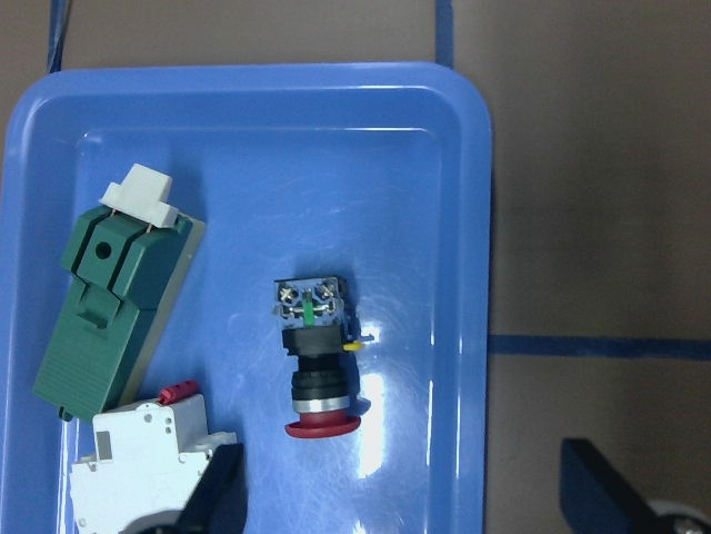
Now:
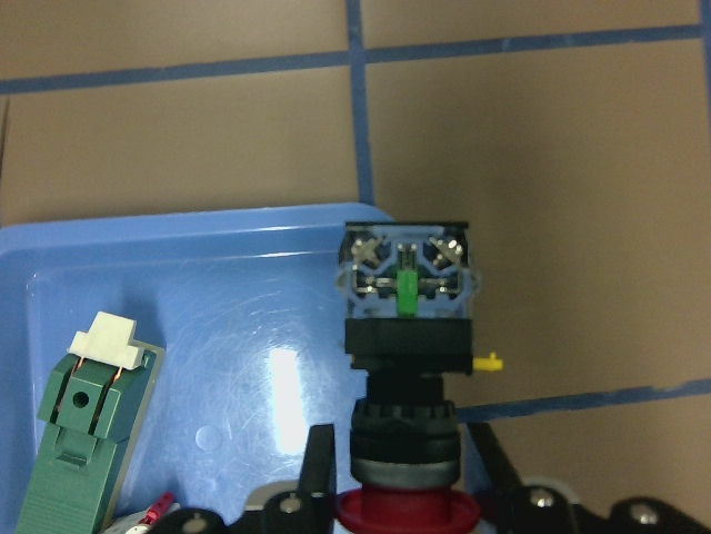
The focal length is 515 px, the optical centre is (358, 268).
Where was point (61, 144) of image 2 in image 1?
[127, 0]
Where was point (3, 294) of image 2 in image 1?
[52, 146]
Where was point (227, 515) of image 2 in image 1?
[249, 418]
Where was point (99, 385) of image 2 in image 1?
[123, 237]
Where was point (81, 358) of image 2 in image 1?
[113, 211]
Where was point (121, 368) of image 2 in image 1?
[150, 226]
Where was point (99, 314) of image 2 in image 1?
[135, 166]
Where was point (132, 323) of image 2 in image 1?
[167, 179]
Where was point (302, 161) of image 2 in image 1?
[377, 24]
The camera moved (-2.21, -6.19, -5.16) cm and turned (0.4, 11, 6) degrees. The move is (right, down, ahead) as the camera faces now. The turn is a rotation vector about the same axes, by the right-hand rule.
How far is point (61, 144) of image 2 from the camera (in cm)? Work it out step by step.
Match in image 1: (127, 0)
Lens distortion: small
With the camera's turn undone = (127, 0) rotated by (-0.4, -11, -6) degrees = (-35, 6)
Shift in y = 6 - 144 = -138 px
Pixels from centre = 6 - 268 = -262 px
Depth = (focal length * move down - pixels from centre * move ahead) / shift = (515 * (-6.19) - (-262) * (-5.16)) / (-138) = (-3187.85 - 1351.92) / (-138) = -4539.77 / (-138) = 32.9 cm
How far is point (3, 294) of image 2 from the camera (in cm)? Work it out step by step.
Match in image 1: (52, 146)
Lens distortion: small
With the camera's turn undone = (52, 146) rotated by (-0.4, -11, -6) degrees = (-114, 175)
Shift in y = 175 - 294 = -119 px
Pixels from centre = 175 - 268 = -93 px
Depth = (focal length * move down - pixels from centre * move ahead) / shift = (515 * (-6.19) - (-93) * (-5.16)) / (-119) = (-3187.85 - 479.88) / (-119) = -3667.73 / (-119) = 30.8 cm
